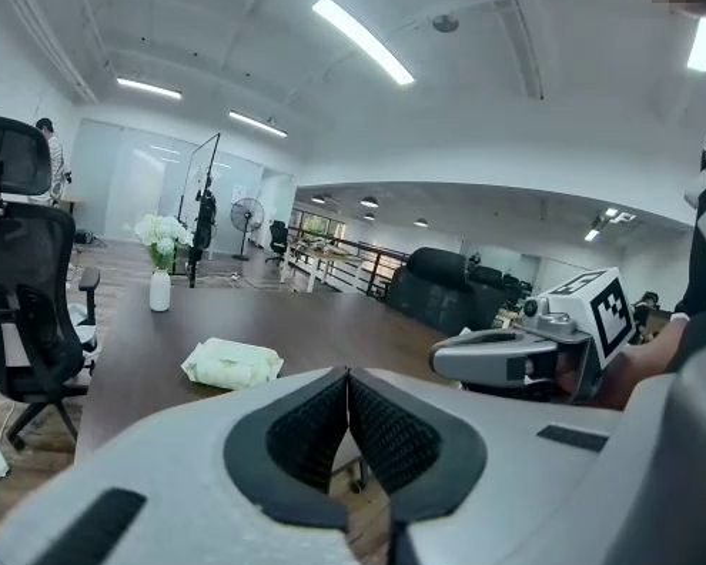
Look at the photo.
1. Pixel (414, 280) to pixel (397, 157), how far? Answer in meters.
2.95 metres.
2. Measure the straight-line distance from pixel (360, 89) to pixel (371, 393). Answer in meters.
4.37 metres.
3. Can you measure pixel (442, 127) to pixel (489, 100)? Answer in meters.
0.78 metres.
